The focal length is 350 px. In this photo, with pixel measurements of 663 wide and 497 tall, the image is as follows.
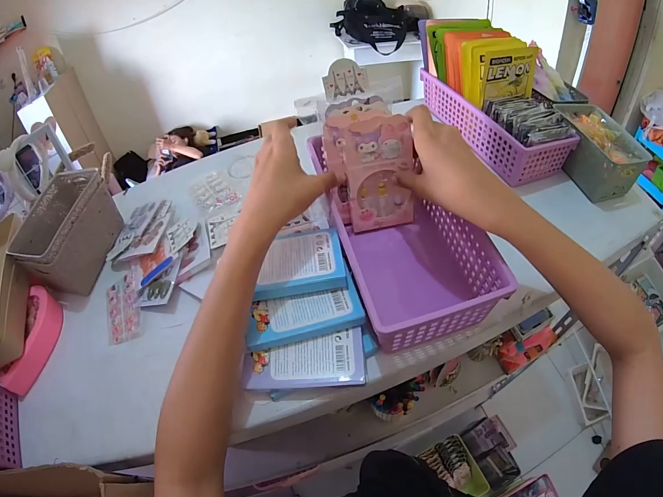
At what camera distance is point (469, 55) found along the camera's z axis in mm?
365

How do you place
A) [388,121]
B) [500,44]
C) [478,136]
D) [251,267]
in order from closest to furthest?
[251,267]
[388,121]
[500,44]
[478,136]

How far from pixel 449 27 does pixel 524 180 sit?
0.24 m

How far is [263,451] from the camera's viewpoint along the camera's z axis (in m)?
0.63

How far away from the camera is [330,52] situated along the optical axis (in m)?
2.06

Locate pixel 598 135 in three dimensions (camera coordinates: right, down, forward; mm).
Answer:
(368, -162, 367)

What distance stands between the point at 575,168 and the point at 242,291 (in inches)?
17.60

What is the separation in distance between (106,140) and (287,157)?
2.41 meters

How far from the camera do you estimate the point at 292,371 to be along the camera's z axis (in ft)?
0.87

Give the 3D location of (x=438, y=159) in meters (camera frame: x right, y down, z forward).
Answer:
(0.081, -0.069, 0.256)

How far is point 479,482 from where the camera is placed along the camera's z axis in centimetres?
97.7

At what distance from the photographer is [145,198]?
17.63 inches

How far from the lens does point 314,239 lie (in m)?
0.32

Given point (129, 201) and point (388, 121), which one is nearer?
point (388, 121)

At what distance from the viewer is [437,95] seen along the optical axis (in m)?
0.48

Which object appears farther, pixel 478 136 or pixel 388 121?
pixel 478 136

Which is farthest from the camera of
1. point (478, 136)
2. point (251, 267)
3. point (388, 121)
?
point (478, 136)

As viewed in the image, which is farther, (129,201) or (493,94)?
(129,201)

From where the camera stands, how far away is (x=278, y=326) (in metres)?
0.27

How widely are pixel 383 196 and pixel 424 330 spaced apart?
146 mm

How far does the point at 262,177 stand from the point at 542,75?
0.49 meters

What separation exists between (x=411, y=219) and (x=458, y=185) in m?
0.12

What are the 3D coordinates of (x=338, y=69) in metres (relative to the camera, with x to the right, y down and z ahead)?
(0.005, -0.184, 0.328)
